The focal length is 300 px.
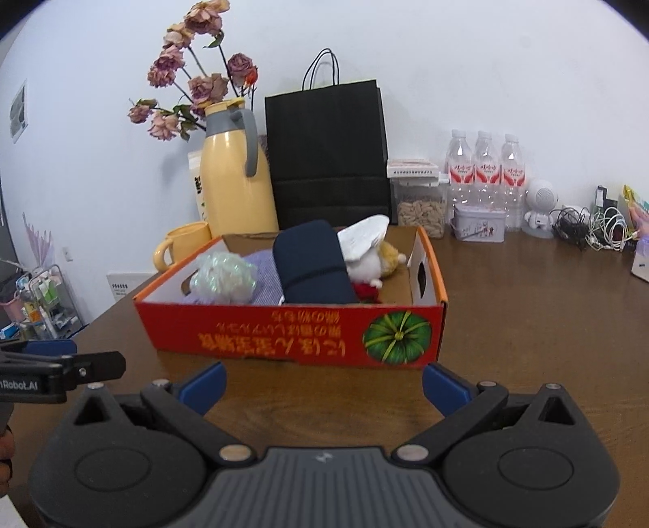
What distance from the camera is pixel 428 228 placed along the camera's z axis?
0.571 metres

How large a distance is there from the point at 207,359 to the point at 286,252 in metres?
0.145

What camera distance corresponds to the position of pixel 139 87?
0.680 m

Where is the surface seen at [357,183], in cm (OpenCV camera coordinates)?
(6.4, -22.2, 58.4)

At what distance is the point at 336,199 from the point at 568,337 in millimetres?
499

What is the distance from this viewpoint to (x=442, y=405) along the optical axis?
4.18 inches

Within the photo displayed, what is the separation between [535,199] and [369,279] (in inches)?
19.68

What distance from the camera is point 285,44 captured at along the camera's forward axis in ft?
1.811

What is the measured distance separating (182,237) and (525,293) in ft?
1.946

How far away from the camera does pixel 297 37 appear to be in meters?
0.537

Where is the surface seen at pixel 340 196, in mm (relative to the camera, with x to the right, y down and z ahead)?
(30, -201, 607)

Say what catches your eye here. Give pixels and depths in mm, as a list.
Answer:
- white plush toy (365, 252): 329 mm
- seed jar (420, 203): 554 mm
- shiny crumpled bag (223, 276): 279 mm
- dark navy case (312, 264): 298 mm

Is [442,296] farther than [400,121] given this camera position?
No

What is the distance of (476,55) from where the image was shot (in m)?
0.457

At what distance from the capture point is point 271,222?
57.6 centimetres

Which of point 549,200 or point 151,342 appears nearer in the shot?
point 151,342

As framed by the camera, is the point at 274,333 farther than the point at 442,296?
Yes

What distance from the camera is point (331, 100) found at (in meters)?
0.519
